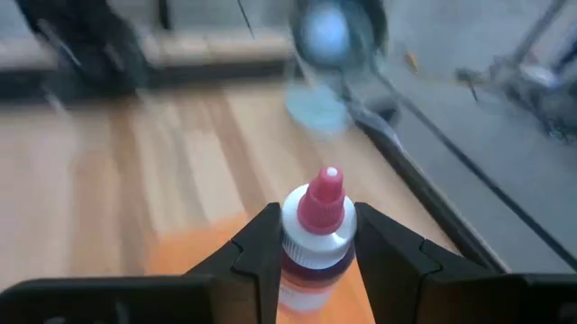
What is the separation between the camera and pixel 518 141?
205.9cm

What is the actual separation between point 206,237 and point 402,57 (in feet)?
9.383

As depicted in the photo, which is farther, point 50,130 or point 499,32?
point 499,32

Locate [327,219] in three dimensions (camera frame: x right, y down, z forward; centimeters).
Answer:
(1.2, 1.8, 9.3)

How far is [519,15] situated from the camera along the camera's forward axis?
2776mm

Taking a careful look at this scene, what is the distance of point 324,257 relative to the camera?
0.324ft

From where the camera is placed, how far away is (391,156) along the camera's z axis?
1.419ft

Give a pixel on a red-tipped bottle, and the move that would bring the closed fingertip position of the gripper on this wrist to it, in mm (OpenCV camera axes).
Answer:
(315, 236), offset (-2, 6, -12)

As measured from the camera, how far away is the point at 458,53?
2.894 m

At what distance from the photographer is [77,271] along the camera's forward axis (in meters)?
0.268

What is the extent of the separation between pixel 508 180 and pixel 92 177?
83.79 inches

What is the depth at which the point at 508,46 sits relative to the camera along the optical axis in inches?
116.12

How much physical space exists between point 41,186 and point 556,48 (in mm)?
3674

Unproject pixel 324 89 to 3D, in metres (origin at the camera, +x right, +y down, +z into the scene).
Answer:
(0.057, -0.121, 0.479)

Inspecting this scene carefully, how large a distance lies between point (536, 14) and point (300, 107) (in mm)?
3460

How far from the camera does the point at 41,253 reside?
0.273 metres

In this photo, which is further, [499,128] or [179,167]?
[499,128]

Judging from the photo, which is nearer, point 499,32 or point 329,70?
point 329,70
